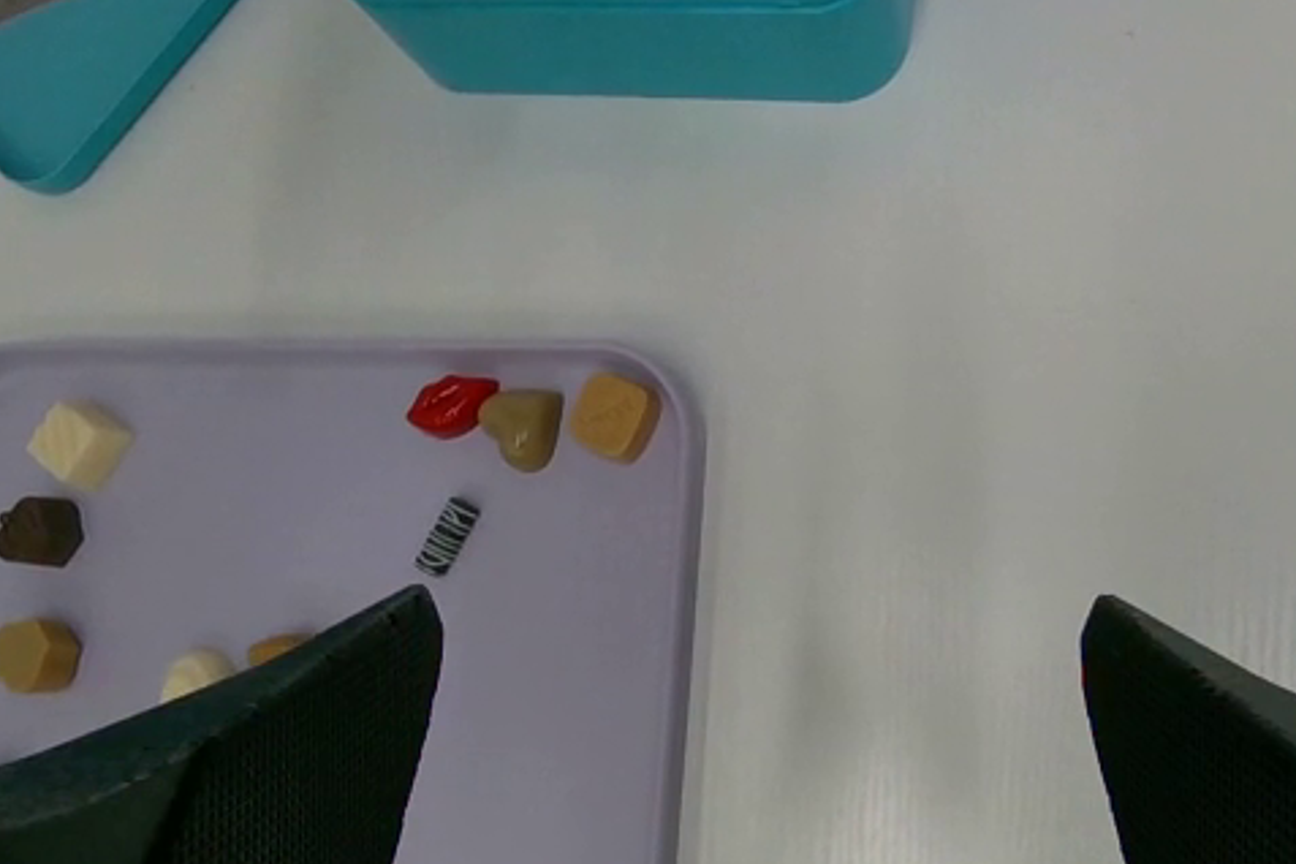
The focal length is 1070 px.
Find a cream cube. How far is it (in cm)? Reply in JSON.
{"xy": [80, 444], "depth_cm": 38.1}
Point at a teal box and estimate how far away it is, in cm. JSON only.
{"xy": [702, 42], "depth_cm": 33.1}
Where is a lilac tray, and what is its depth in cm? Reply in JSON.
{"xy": [273, 498], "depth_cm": 37.7}
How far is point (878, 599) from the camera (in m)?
0.329
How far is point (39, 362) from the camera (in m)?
0.407
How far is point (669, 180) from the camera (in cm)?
36.6
